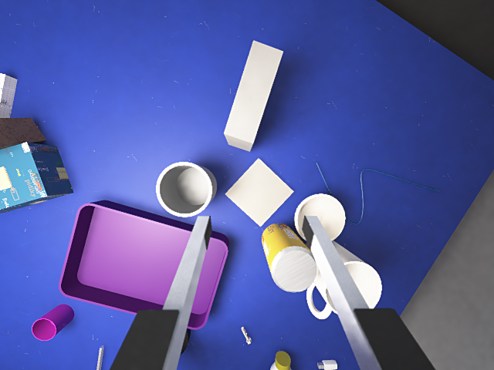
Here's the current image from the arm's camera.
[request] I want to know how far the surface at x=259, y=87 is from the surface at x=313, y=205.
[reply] 23.8 cm
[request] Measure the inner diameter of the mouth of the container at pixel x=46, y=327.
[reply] 4.0 cm
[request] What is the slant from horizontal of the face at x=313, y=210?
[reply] 0 degrees
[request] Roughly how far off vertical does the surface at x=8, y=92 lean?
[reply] 0 degrees
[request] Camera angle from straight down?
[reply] 4 degrees
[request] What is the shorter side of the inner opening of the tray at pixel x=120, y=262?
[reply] 17.0 cm
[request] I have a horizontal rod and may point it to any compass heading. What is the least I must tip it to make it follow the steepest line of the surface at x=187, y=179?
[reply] 0 degrees
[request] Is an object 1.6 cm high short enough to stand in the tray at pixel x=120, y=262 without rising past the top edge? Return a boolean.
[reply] true
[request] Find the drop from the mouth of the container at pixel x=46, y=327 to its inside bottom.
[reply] 2.8 cm
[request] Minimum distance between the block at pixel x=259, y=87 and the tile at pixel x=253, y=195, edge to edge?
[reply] 2.1 cm
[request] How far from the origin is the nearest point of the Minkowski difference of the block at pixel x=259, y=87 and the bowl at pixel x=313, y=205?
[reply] 13.1 cm
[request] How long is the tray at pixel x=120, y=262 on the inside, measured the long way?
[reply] 26.4 cm
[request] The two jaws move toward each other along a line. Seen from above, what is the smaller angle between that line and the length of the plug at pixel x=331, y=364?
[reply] 0 degrees
